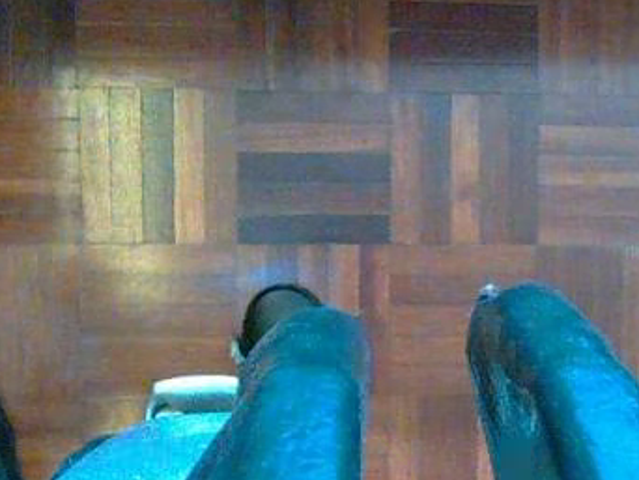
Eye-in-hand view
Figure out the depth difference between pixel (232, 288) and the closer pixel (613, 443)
Approx. 60.0 centimeters.
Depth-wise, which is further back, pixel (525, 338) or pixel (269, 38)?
Pixel (269, 38).
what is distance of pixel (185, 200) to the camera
Approx. 66.0 centimeters.
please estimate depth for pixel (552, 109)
Approx. 64.6 centimeters.
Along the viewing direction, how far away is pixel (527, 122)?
Approx. 64.7 centimeters.
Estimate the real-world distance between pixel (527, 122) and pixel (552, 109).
Approx. 2.5 centimeters.
